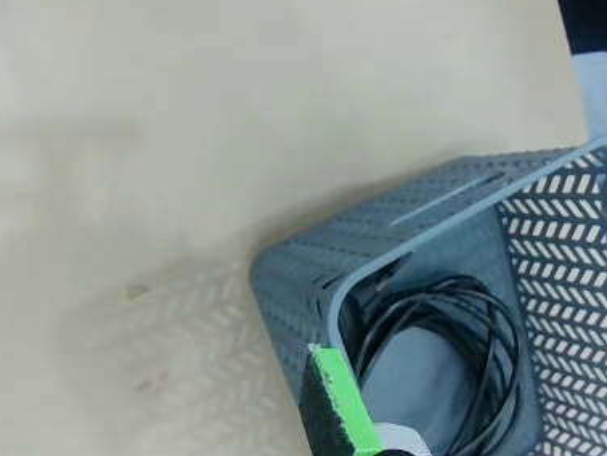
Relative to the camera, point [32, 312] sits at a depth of 0.329 m.
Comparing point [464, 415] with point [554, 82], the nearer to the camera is point [554, 82].
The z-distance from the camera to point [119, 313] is 0.342 m.
